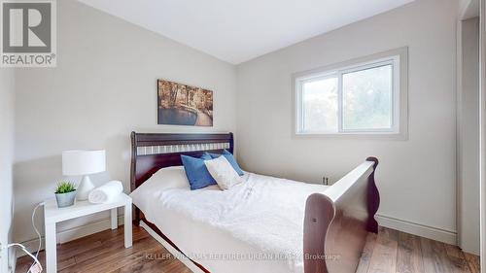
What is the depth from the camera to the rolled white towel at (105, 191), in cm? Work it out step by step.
Edges: (88, 201), (122, 185)
Actual size parallel to the image plane ≈ 34.2 cm
Size in the image = √((122 - 88)² + (201 - 185)²) = 38 px
Focal length ≈ 200 px
Depth = focal length × actual size / size in the image = 200 × 34.2 / 38 = 180.0 cm
